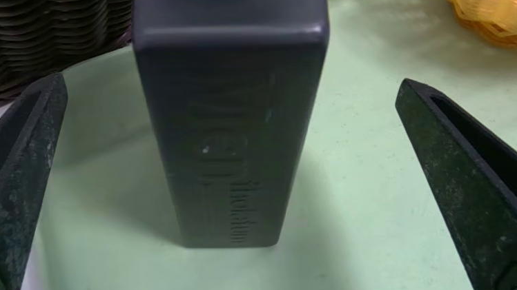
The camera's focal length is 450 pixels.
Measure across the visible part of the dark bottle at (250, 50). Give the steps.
Physical span ≈ 3.1 cm
Opposite edges: (133, 50), (326, 50)
Span in the image = 326 − 133 = 193 px
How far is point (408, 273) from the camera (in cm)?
14.3
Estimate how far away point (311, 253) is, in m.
0.149
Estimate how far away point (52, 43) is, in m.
0.171
